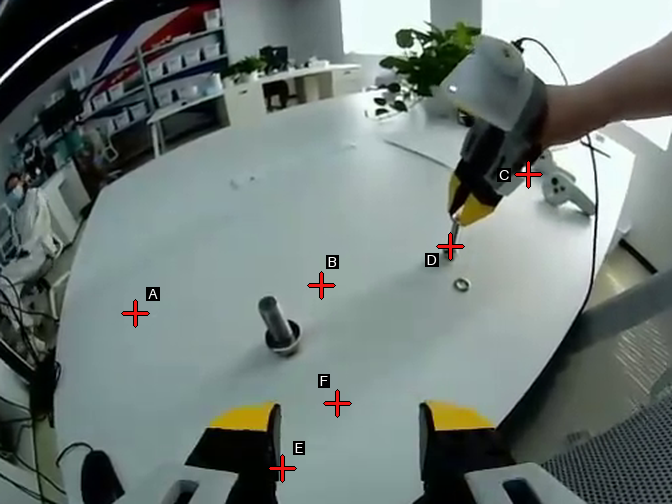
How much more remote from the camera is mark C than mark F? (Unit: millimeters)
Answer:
Around 302 mm deeper.
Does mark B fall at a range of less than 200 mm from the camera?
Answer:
No.
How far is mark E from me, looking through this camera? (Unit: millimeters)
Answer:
Maybe 183 mm.
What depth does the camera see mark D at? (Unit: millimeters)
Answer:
Close to 341 mm.
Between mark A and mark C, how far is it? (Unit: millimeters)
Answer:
Roughly 807 mm.
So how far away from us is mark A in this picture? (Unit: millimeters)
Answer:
The camera is 330 mm from mark A.
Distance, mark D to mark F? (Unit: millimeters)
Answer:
Straight line: 234 mm.
